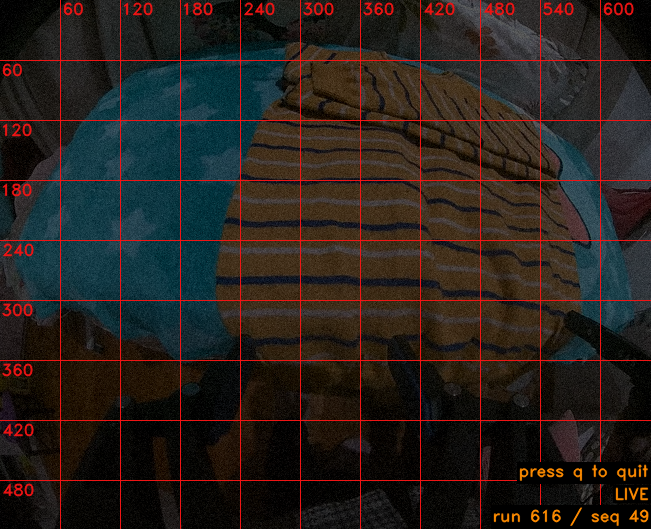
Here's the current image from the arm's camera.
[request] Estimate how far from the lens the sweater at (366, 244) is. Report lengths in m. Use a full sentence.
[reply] From the look of it, the sweater at (366, 244) is 0.160 m from the camera.
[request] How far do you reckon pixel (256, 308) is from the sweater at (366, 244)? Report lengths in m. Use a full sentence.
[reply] In the real scene, pixel (256, 308) and the sweater at (366, 244) are separated by 0.081 m, point to point.
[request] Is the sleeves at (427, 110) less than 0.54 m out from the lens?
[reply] Yes
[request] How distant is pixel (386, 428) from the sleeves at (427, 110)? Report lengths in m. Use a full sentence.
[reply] The actual distance between the sleeves at (427, 110) and pixel (386, 428) is close to 0.904 m.
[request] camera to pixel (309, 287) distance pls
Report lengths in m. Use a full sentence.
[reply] The z-distance from the camera to pixel (309, 287) is 0.152 m.
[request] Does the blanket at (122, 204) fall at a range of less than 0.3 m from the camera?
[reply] Yes
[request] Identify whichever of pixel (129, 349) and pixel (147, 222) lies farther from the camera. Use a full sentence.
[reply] Of the pair pixel (129, 349) and pixel (147, 222), the one farther out is pixel (129, 349).
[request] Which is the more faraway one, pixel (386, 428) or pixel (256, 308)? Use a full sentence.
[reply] Comparing pixel (386, 428) with pixel (256, 308), the object at greater depth is pixel (386, 428).
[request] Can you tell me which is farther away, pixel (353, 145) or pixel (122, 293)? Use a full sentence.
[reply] Between pixel (122, 293) and pixel (353, 145), the one that lies farther from the camera is pixel (353, 145).
